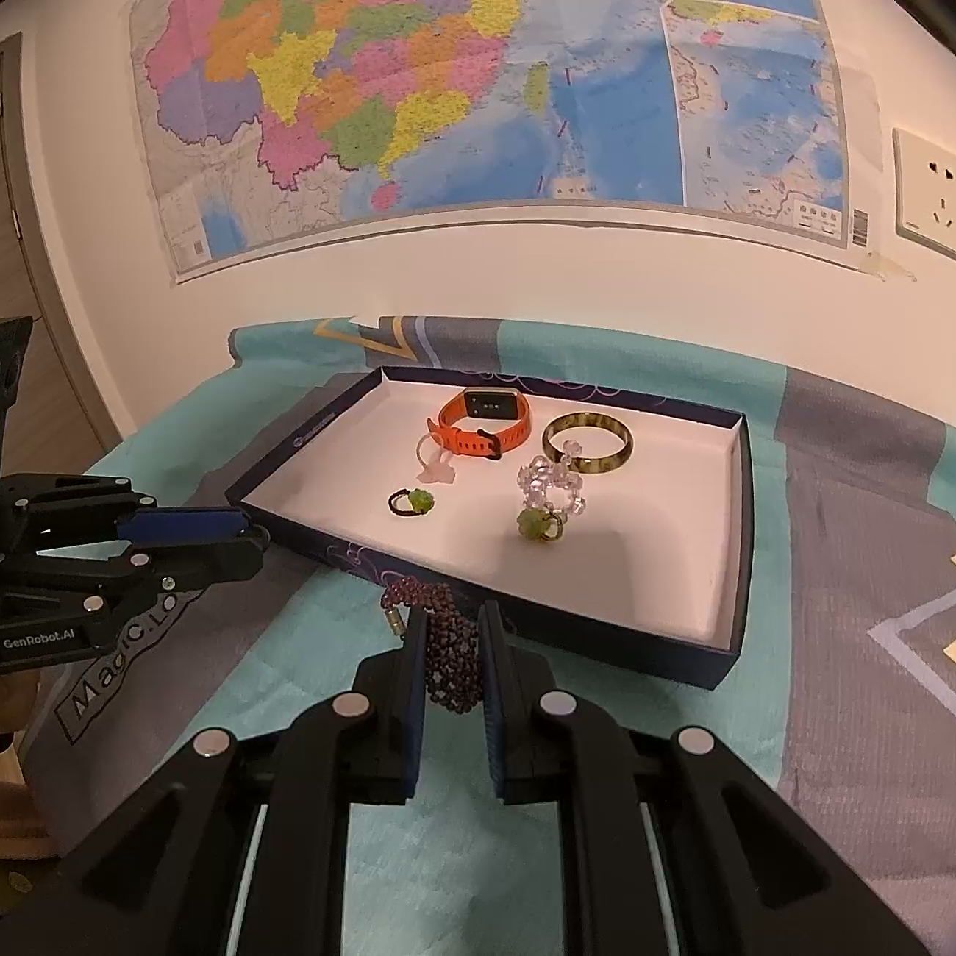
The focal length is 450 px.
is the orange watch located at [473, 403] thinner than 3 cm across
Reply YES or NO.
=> NO
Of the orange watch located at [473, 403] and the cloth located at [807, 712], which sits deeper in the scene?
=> orange watch
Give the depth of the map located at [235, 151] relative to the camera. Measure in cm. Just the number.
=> 39.1
